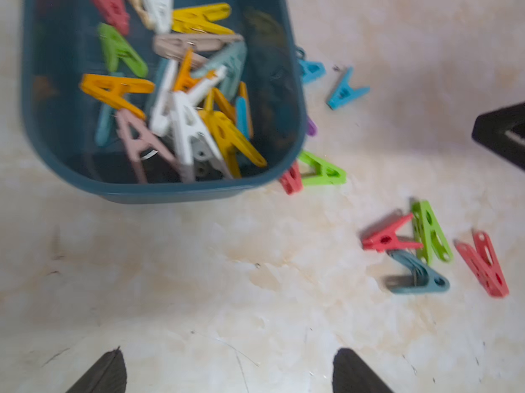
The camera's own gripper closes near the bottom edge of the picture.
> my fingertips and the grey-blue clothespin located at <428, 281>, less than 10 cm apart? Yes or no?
No
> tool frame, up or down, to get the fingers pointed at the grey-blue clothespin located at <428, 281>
down
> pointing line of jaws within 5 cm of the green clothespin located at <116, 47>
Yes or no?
No
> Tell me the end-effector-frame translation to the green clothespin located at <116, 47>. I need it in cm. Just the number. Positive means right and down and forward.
-8.2, -9.5, 18.5
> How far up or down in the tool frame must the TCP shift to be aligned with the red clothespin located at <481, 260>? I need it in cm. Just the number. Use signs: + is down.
7.2
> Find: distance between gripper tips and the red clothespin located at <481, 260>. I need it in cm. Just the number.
29.9
